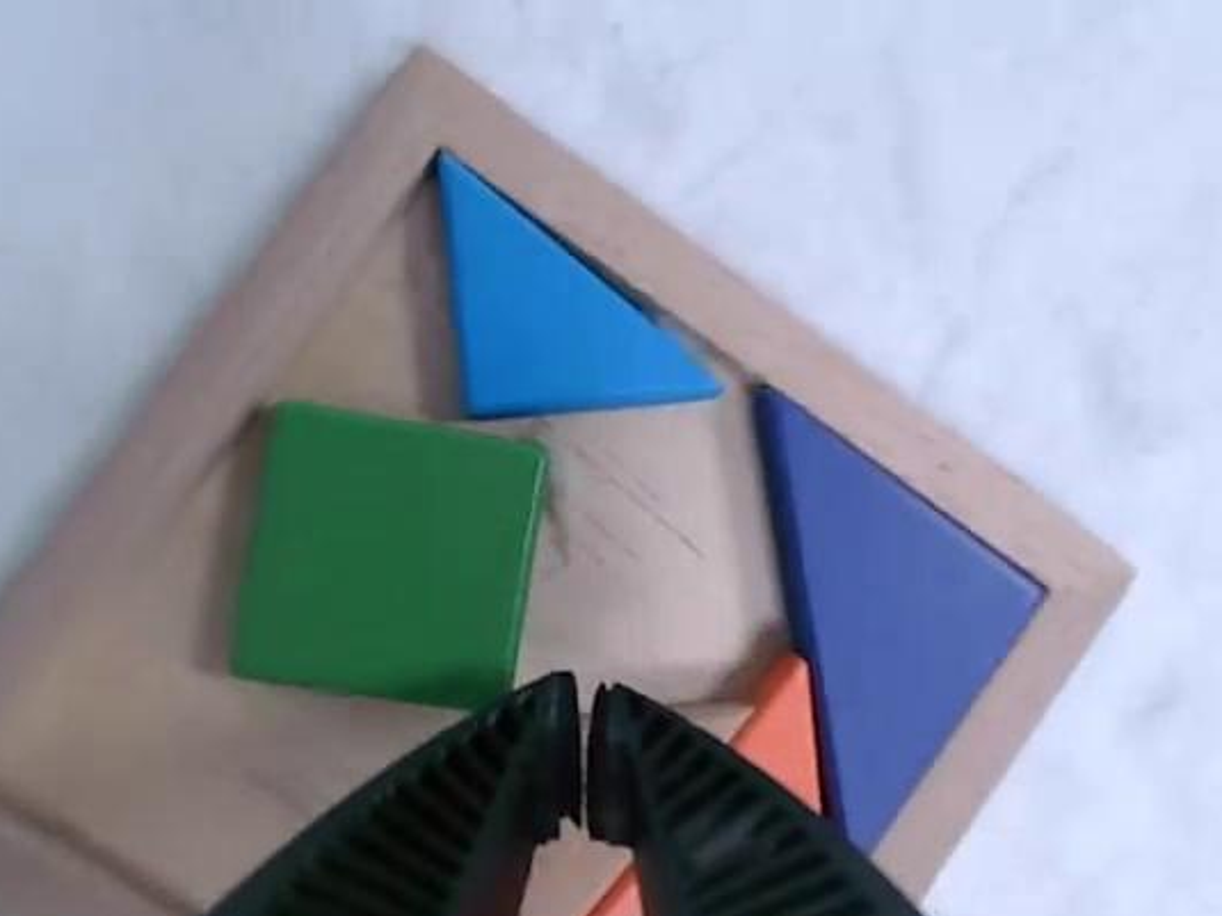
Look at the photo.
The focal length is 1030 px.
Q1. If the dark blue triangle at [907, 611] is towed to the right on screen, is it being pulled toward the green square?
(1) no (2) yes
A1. (1) no

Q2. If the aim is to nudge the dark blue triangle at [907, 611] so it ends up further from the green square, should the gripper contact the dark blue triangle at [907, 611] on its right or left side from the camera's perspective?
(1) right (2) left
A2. (2) left

